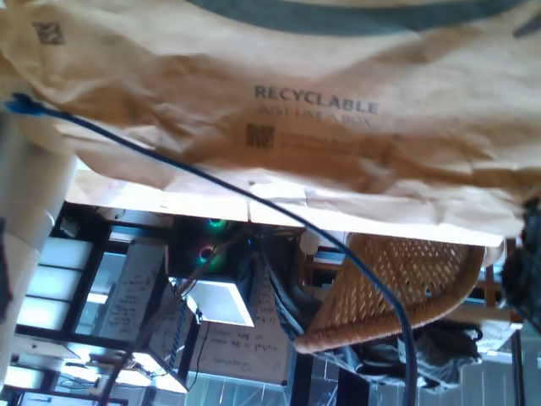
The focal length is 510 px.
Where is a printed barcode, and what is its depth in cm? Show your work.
Location: (259, 135)
Endpoints: (246, 135), (273, 137)
Apparent size = √((273 - 246)² + (137 - 135)²) = 27 px
Real size ≈ 2.3 cm
Depth = focal length × real size / apparent size = 510 × 2.3 / 27 = 43.4 cm
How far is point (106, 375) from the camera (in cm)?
194.0
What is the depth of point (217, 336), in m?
2.303
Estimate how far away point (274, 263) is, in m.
1.896
